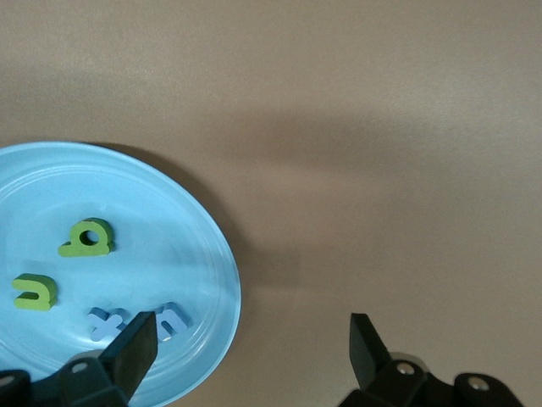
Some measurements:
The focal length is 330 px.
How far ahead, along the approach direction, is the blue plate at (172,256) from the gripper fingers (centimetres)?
About 7 centimetres along the axis.

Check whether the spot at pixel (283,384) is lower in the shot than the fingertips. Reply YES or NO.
YES.

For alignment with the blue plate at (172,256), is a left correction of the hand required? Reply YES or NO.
YES

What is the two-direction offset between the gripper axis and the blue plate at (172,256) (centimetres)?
It's 6 centimetres to the left and 2 centimetres up.

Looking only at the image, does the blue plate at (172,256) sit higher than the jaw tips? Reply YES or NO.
YES.

